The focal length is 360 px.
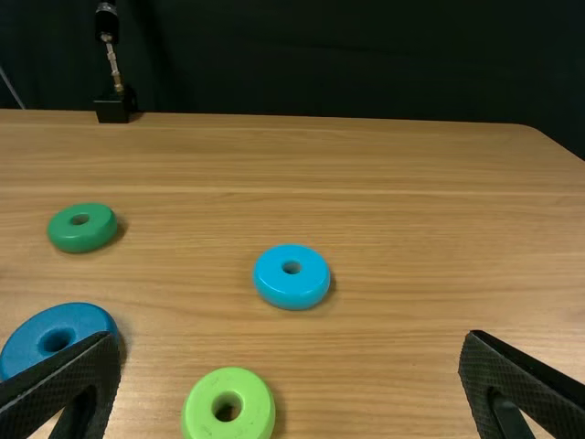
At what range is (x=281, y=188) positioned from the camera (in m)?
0.420

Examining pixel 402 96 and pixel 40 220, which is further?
pixel 402 96

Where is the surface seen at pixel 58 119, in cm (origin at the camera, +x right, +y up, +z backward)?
(-35.7, 16.0, -55.0)

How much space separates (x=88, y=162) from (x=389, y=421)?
1.447ft

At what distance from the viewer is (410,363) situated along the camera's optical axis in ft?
0.814

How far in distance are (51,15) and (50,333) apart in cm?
56.6

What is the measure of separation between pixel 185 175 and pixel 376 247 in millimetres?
243

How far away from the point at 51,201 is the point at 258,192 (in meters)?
0.224

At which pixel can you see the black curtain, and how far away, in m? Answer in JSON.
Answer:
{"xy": [365, 55], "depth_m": 0.615}

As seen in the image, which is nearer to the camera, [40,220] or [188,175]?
[40,220]

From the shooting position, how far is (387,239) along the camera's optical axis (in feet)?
1.170

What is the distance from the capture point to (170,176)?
430 mm

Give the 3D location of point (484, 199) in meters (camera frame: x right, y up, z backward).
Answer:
(0.239, 0.026, -0.426)

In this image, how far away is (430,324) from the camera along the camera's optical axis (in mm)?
276

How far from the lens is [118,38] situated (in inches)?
21.10

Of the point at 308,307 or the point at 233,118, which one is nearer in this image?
the point at 308,307

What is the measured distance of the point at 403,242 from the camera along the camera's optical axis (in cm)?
35.3

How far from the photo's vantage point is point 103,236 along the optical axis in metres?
0.322
